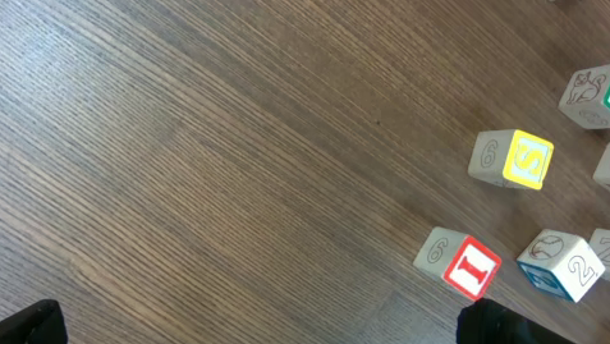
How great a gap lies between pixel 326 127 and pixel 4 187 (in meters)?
0.176

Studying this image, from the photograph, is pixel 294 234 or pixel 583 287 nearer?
pixel 294 234

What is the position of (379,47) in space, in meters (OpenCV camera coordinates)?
(0.044, -0.075, 0.257)

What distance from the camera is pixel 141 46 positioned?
0.216 meters

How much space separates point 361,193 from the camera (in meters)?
0.257

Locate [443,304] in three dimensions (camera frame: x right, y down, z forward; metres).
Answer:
(0.089, 0.086, 0.276)

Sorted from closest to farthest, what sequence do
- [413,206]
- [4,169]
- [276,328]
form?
[4,169] → [276,328] → [413,206]

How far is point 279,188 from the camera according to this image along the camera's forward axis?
0.241m

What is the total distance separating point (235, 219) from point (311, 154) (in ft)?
0.191

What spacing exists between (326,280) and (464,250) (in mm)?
81

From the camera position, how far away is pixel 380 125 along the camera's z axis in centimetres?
25.9

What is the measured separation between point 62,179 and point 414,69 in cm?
21.4

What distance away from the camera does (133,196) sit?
21.7cm

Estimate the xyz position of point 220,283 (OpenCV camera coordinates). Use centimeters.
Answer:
(-4.8, 6.3, 23.2)

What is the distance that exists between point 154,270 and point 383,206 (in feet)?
0.461

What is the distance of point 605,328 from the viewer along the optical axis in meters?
0.318

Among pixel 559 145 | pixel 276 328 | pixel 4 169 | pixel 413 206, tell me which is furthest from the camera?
pixel 559 145

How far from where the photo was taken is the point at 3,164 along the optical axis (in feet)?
0.648

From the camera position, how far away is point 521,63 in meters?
0.288

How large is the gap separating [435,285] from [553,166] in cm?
11.9

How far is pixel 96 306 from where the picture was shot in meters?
0.213

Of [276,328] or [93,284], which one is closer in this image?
[93,284]
